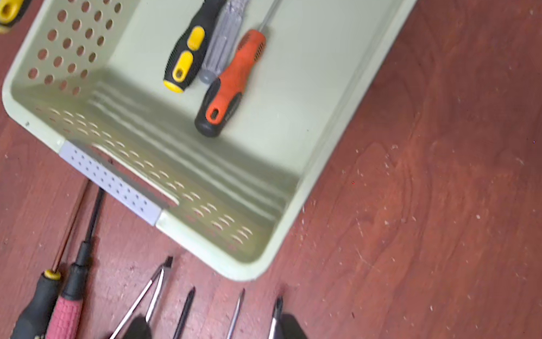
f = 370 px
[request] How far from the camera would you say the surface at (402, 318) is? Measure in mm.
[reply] 270
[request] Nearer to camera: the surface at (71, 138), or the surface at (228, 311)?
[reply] surface at (71, 138)
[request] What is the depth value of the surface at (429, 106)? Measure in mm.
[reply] 272
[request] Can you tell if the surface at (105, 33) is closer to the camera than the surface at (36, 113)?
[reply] No
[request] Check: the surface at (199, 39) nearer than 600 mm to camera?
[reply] Yes
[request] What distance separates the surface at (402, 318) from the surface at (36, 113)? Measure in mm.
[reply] 278
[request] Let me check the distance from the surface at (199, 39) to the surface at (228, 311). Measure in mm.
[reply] 195
